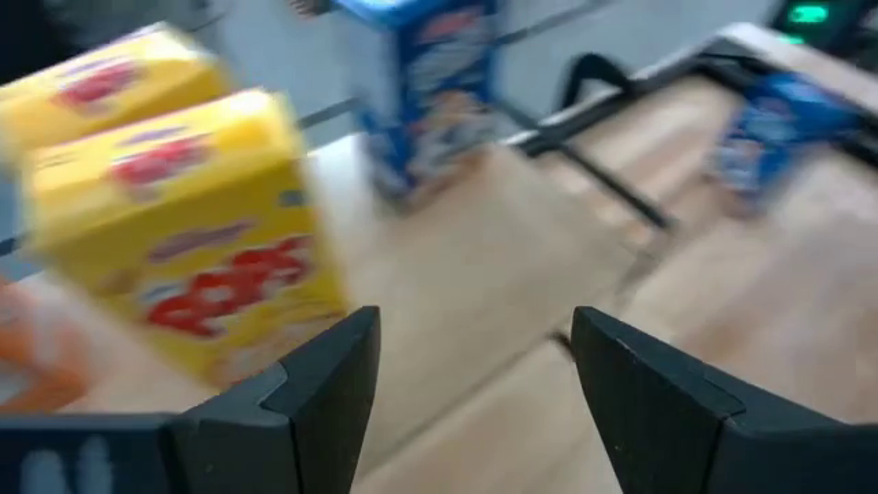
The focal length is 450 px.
Input: Quick one: is the blue cereal box at x=419, y=41 right or left of the gripper in the frame?
Output: left
Input: To get to the yellow cereal box at x=172, y=217, does the blue cereal box at x=419, y=41 need to travel up or down in the frame?
Output: down
Input: Is the gripper located right or left of the yellow cereal box at x=172, y=217 in the camera view?
Output: right
Input: Would the gripper's fingertips stop short of the blue cereal box at x=419, y=41 on a forward move of 7 cm? Answer yes or no.
Output: yes
